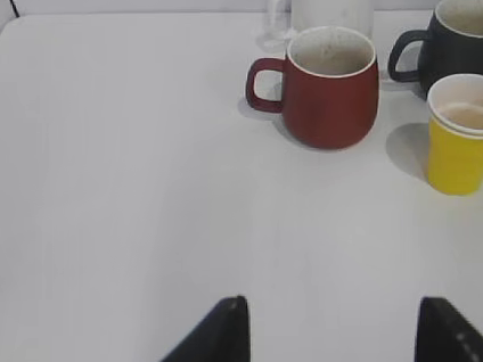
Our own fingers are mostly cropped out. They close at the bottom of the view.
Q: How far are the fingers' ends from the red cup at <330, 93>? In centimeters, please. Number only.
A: 36.4
